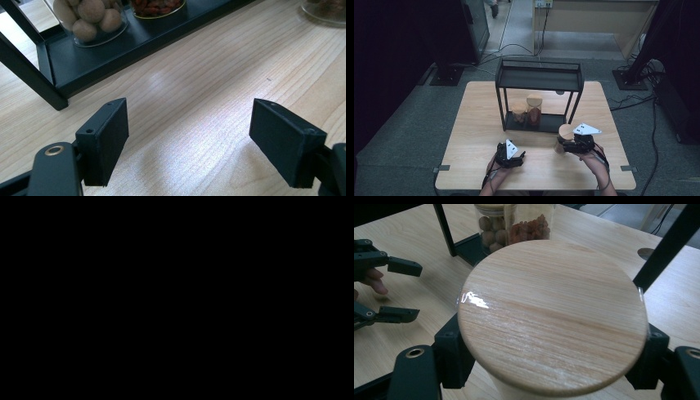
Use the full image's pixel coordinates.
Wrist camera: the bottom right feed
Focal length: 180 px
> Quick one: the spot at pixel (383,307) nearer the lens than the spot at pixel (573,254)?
No
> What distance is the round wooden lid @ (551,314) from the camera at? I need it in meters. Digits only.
0.067
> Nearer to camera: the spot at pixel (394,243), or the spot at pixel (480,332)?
spot at pixel (480,332)
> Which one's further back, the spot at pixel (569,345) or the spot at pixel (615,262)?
spot at pixel (615,262)
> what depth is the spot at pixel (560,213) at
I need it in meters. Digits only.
0.456
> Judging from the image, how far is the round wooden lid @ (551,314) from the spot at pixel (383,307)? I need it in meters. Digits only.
0.202
